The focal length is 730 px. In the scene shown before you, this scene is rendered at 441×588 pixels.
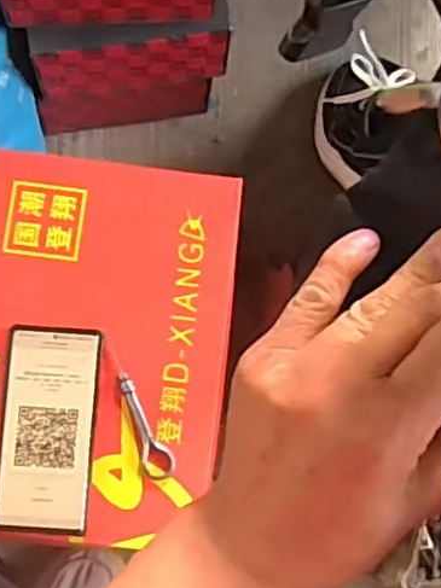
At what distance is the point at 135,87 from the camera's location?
2.188 ft

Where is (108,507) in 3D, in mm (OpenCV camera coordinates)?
(-87, 166, 555)

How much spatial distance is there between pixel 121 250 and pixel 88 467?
176 millimetres

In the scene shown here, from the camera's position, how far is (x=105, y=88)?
2.158ft

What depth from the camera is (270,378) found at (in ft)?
0.870

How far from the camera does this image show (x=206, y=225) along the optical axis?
611 millimetres

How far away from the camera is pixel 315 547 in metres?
0.266

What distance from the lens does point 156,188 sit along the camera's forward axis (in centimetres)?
60.8

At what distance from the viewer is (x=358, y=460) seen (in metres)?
0.246

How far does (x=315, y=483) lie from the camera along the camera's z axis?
257mm

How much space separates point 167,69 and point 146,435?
31.6 cm

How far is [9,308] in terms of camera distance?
0.579m

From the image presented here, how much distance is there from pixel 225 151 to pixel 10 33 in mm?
242

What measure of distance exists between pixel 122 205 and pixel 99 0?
0.154m

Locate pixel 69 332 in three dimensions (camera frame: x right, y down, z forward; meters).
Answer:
(-0.120, 0.031, 0.573)

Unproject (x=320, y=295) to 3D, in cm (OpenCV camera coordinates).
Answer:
(3.9, 0.1, 29.4)

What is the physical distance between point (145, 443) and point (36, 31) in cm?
33.3
